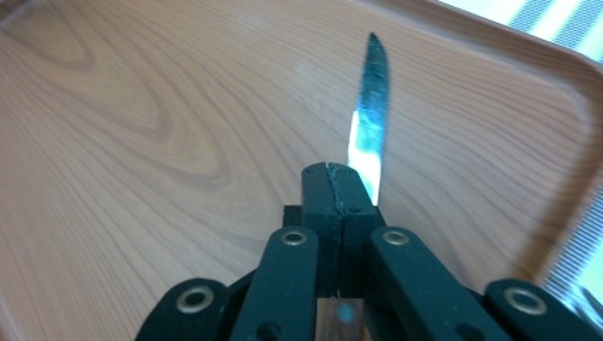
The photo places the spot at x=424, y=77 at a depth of 0.157m.
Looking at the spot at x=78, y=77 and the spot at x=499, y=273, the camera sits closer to the spot at x=499, y=273.
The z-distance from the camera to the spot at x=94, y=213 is 0.159m.
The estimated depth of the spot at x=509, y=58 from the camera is 0.152m.
